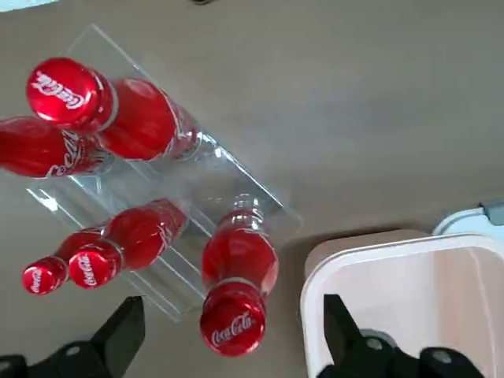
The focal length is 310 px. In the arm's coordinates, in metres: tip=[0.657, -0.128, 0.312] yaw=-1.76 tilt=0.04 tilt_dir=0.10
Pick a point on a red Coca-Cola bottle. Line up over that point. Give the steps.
Red Coca-Cola bottle: pixel (35, 150)
Where the gripper would land: (236, 297)
Error right in the picture ≈ -0.166 m
Error up in the picture ≈ 0.082 m
Picture right, in the arm's axes = (cos(yaw), sin(yaw)) = (cos(-1.76), sin(-1.76)) = (-0.188, -0.982)
Picture up, in the arm's axes = (-sin(yaw), cos(yaw)) = (0.982, -0.188)
Move = error right × picture right + error up × picture up = -0.166 × (-0.188, -0.982) + 0.082 × (0.982, -0.188) = (0.112, 0.148) m
New position = tip + move = (0.657, -0.128) + (0.112, 0.148) = (0.769, 0.020) m
Length of the move = √(0.112² + 0.148²) = 0.186 m
Lined up before the move (within 0.02 m)? 0.186 ≥ 0.02, so no
